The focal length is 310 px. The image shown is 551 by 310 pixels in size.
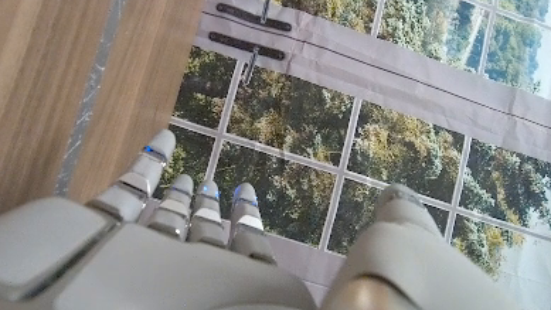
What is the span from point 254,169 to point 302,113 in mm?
112

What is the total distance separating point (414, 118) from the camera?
53.4 cm

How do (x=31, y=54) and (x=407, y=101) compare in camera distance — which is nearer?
(x=31, y=54)

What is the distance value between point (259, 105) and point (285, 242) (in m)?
0.203

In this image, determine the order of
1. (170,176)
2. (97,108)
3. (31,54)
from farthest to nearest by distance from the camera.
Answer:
(170,176) → (97,108) → (31,54)

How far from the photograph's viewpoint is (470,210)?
533mm

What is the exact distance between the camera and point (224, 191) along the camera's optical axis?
0.483 metres

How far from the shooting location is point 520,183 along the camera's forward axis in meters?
0.549

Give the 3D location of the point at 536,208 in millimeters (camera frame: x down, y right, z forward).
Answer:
(84, 435, 547)

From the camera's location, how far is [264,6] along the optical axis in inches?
20.60

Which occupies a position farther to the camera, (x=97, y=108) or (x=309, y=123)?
(x=309, y=123)

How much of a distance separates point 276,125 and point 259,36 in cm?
13.7

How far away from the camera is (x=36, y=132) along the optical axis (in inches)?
6.73

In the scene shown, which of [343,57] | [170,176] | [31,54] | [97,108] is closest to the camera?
[31,54]

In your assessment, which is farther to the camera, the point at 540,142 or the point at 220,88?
the point at 540,142

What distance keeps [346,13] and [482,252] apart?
16.84 inches

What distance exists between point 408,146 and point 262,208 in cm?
25.7

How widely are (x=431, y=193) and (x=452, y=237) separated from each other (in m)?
0.074

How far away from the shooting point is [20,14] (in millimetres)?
141

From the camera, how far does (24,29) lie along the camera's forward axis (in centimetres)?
14.5

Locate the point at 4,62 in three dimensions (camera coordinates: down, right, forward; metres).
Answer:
(-0.038, -0.122, 0.138)

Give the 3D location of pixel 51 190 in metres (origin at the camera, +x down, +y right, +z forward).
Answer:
(0.022, -0.148, 0.200)

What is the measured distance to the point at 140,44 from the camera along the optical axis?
0.957 feet
